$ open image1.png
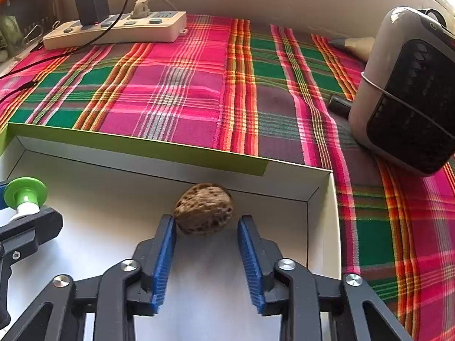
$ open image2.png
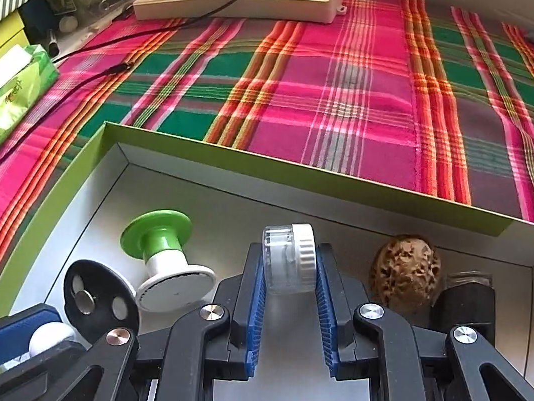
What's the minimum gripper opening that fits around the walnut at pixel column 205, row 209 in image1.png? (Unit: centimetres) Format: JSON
{"result_cm": 3.0}
